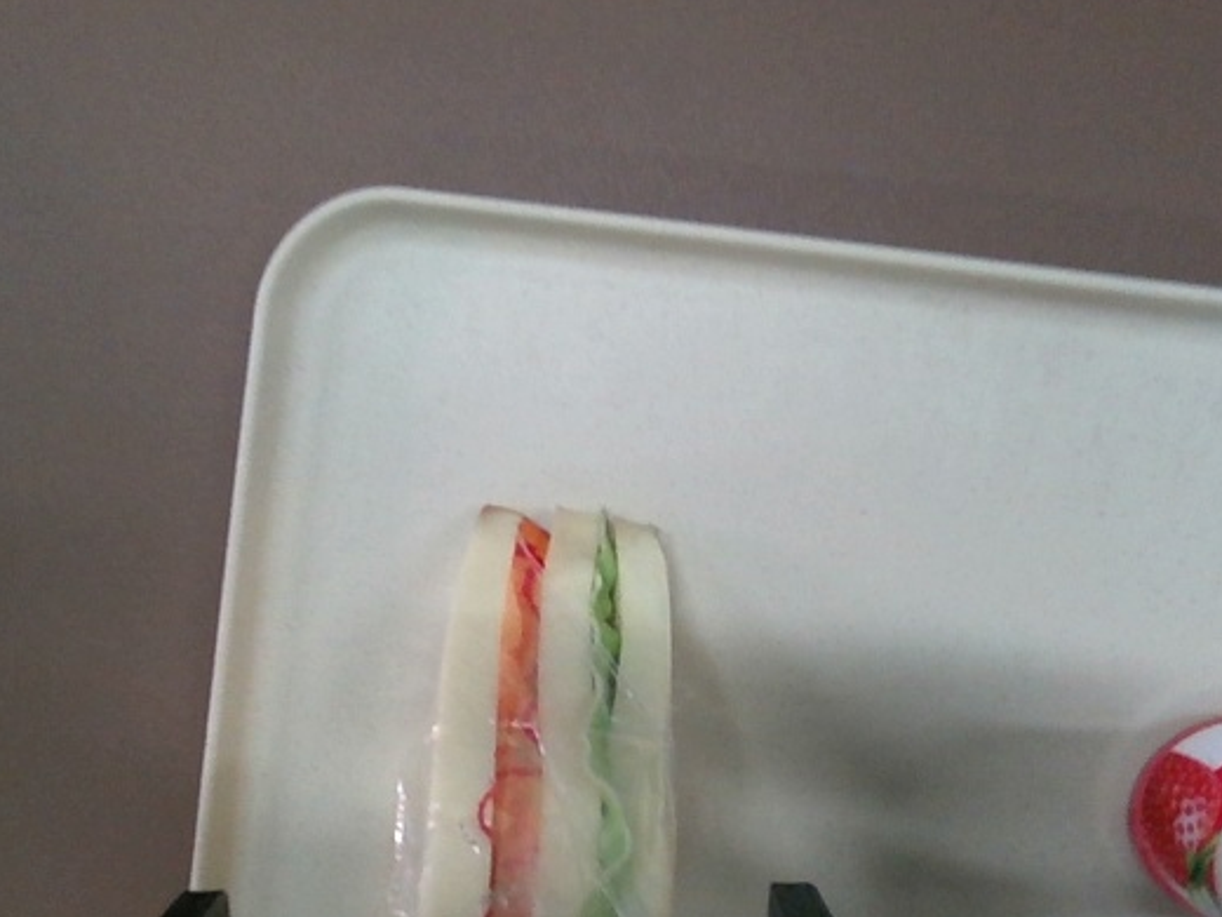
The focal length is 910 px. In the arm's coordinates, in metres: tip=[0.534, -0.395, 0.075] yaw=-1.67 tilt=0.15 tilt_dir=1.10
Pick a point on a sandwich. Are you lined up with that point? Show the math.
Sandwich: at (551, 812)
Spot straight below the gripper: (504, 836)
Gap right in the image ≈ 0.009 m
Gap up in the image ≈ 0.003 m
Image right, in the arm's axes = (cos(yaw), sin(yaw)) = (cos(-1.67), sin(-1.67)) = (-0.099, -0.995)
Image up, in the arm's axes = (-sin(yaw), cos(yaw)) = (0.995, -0.099)
Move = gap right · image right + gap up · image up = 0.009 · (-0.099, -0.995) + 0.003 · (0.995, -0.099) = (0.002, -0.009) m
Goal = tip + move = (0.534, -0.395) + (0.002, -0.009) = (0.536, -0.404) m
Length of the move = √(0.002² + (-0.009)²) = 0.009 m
Lined up (within 0.02 m)? 0.009 < 0.02, so yes
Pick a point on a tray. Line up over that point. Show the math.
Tray: at (931, 459)
Spot straight below the gripper: (504, 836)
Gap right in the image ≈ 0.091 m
Gap up in the image ≈ 0.070 m
Image right, in the arm's axes = (cos(yaw), sin(yaw)) = (cos(-1.67), sin(-1.67)) = (-0.099, -0.995)
Image up, in the arm's axes = (-sin(yaw), cos(yaw)) = (0.995, -0.099)
Move = gap right · image right + gap up · image up = 0.091 · (-0.099, -0.995) + 0.070 · (0.995, -0.099) = (0.061, -0.097) m
Goal = tip + move = (0.534, -0.395) + (0.061, -0.097) = (0.595, -0.492) m
Length of the move = √(0.061² + (-0.097)²) = 0.115 m
Lined up before the move (within 0.02 m)? 0.115 ≥ 0.02, so no
